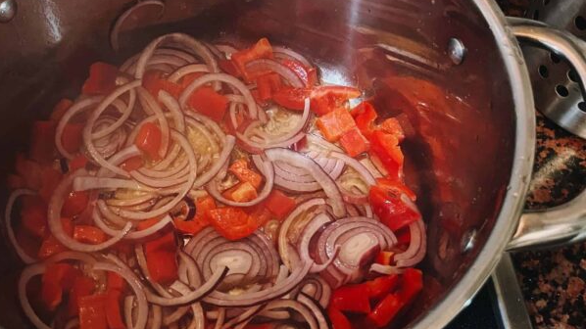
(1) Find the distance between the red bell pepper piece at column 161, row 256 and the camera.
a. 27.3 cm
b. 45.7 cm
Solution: b
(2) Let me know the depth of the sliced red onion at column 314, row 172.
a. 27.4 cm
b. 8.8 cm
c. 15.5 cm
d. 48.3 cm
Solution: d
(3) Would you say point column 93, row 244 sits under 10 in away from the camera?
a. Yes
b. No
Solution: b
